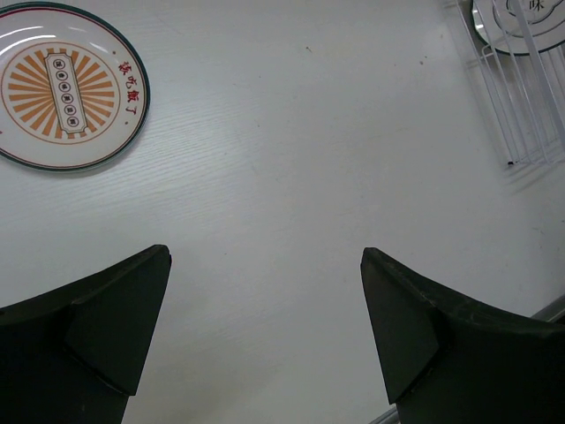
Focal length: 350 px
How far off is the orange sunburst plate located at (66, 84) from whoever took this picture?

37.0cm

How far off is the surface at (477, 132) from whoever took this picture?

59.5cm

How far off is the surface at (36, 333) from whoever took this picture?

7.0cm

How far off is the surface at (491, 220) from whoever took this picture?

59.3cm

